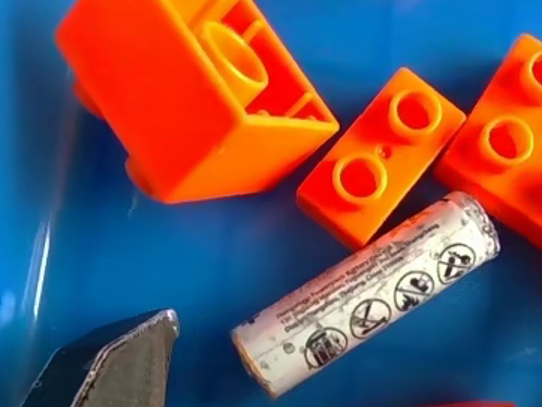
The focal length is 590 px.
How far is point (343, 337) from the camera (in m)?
0.101
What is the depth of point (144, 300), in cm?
10.8
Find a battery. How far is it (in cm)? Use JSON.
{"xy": [367, 295], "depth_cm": 10.2}
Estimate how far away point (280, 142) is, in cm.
9.8
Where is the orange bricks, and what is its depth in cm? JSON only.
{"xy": [190, 66], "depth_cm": 8.6}
